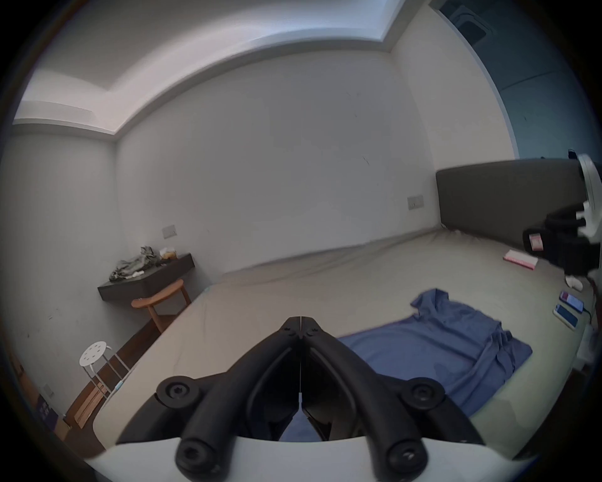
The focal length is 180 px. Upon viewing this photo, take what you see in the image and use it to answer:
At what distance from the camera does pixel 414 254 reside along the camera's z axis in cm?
93.3

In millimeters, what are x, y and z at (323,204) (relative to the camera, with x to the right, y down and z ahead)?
(163, -284, 1314)

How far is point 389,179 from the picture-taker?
126.0cm

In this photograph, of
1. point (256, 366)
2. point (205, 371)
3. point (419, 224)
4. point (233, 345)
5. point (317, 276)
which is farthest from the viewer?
point (419, 224)

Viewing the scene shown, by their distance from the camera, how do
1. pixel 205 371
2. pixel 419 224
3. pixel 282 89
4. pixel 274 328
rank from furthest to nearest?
pixel 419 224, pixel 282 89, pixel 274 328, pixel 205 371

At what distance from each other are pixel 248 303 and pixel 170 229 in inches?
45.93

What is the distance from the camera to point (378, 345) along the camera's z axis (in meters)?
0.422

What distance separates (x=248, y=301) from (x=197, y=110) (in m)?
1.651

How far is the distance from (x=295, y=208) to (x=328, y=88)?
42.20 inches

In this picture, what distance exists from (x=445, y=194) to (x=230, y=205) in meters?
1.769

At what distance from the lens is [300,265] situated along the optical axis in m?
1.213

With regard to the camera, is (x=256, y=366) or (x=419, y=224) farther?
(x=419, y=224)

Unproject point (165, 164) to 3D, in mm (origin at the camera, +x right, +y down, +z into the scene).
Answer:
(-1261, -713, 1236)

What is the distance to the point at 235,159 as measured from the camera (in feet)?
4.084

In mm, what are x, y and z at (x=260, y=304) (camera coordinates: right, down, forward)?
(-197, 302, 815)

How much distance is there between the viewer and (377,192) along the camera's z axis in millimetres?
1286

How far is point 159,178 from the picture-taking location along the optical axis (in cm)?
126.2

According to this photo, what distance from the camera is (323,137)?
47.36 inches

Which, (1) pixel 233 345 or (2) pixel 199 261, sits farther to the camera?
(2) pixel 199 261

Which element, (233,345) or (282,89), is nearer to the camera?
(233,345)

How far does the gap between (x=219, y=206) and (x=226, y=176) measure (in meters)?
0.243

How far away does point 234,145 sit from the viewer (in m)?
1.219

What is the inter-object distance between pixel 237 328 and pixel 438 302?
77.8 centimetres
